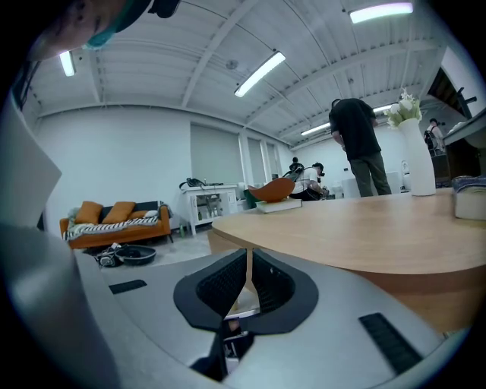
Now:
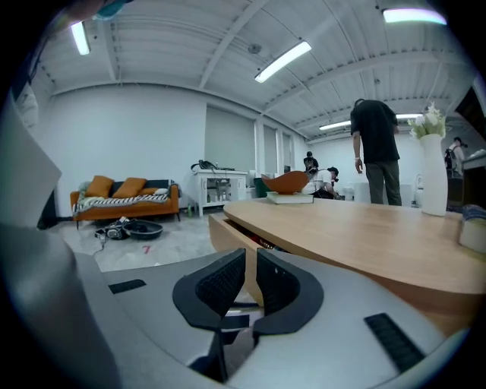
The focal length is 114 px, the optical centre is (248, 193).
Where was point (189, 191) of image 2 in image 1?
[179, 211]
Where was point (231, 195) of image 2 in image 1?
[222, 210]
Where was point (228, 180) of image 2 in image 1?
[218, 195]
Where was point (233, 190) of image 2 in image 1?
[224, 204]
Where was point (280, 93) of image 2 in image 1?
[260, 105]
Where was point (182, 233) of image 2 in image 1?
[176, 255]
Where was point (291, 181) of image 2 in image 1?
[279, 188]
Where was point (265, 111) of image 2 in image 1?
[247, 124]
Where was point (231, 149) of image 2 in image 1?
[217, 164]
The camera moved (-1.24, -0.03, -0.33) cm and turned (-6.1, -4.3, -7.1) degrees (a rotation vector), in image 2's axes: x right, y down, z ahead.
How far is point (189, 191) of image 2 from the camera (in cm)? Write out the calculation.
Same point in image 1: (179, 211)
Lens distortion: too large to triangulate
Depth ~ 221.7 cm
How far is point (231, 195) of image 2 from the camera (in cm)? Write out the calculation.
Same point in image 1: (222, 210)
Lens distortion: small
Corrected for the turn = (222, 210) rotated by (6.1, 4.3, 7.1) degrees = (230, 195)
Parallax in x = 230 - 231 = -1 px, too small to triangulate
Depth ~ 224.4 cm
